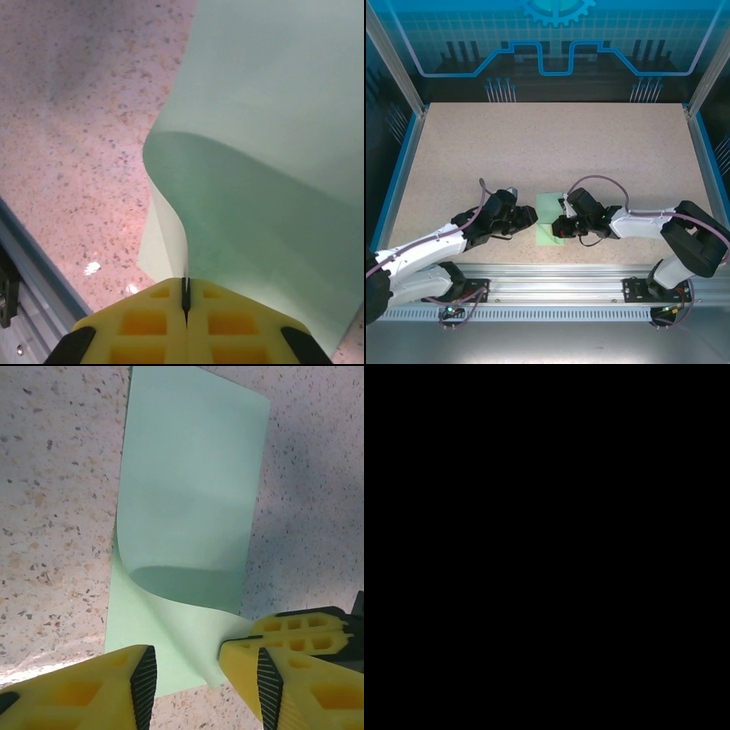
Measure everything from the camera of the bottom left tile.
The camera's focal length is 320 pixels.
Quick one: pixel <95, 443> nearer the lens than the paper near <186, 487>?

yes

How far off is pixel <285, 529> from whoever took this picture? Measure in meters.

approximately 0.246 m

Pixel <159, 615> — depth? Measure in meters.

approximately 0.173 m

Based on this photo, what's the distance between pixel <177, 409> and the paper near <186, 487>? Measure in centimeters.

approximately 4.3 cm

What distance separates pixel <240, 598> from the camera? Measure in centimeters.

approximately 22.4 cm

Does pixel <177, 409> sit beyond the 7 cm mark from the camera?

yes

